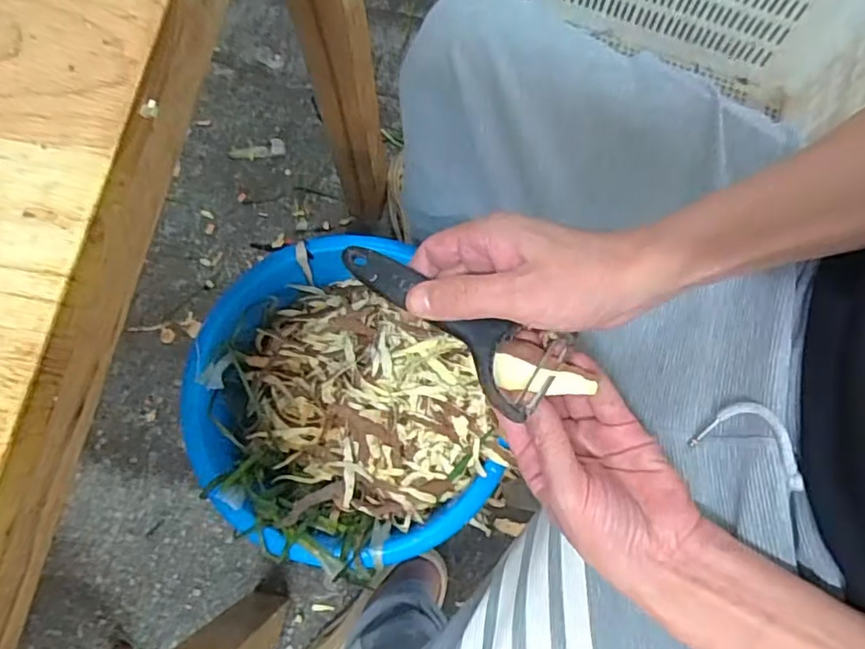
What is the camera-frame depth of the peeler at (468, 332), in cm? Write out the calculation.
Edges: (341, 257), (559, 357)
Actual size across the view ≈ 13.8 cm
Size in pixels = √((559 − 341)² + (357 − 257)²) = 240 px
Focal length ≈ 590 px
Depth = focal length × actual size ÷ size in pixels = 590 × 13.8 ÷ 240 = 33.9 cm
